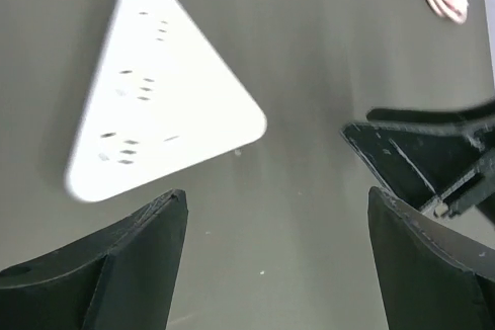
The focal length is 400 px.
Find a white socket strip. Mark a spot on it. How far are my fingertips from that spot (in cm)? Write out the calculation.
Where the fingertips would meet: at (275, 198), depth ≈ 14.9 cm
White socket strip: at (168, 108), depth ≈ 25.7 cm
Ahead = object depth - fingertip depth = 25.7 - 14.9 = 10.8 cm
Right of the fingertips ≈ -6.9 cm
Down from the fingertips ≈ -4.4 cm
Distance = √(ahead² + right² + down²) = √(10.8² + (-6.9)² + (-4.4)²) = 13.6 cm
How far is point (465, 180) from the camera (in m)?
0.243
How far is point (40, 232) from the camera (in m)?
0.242
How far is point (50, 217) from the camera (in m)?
0.245
